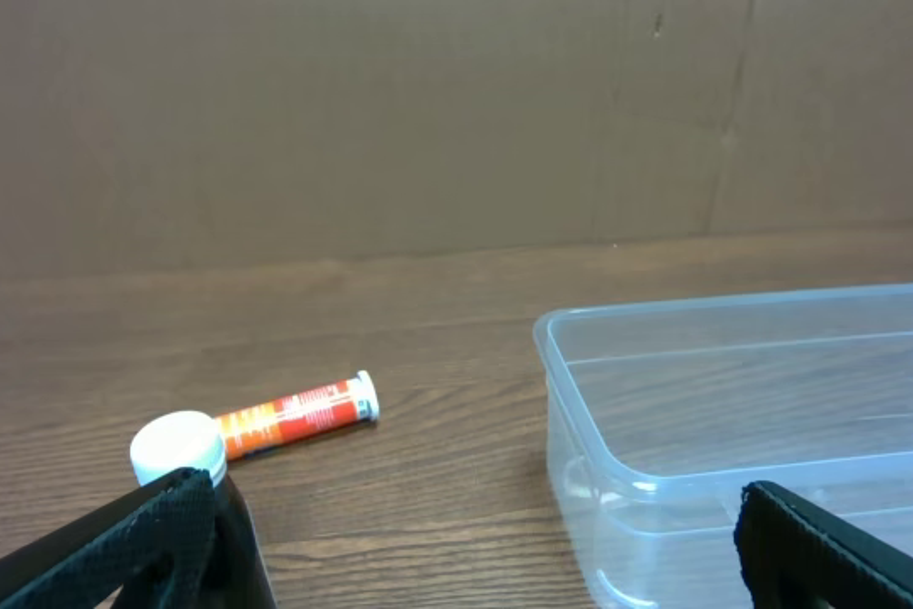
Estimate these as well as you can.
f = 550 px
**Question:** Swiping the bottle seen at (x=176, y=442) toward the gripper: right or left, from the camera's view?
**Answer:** right

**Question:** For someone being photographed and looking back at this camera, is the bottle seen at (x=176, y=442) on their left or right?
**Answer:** right

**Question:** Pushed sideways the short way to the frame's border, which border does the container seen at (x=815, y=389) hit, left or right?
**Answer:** right

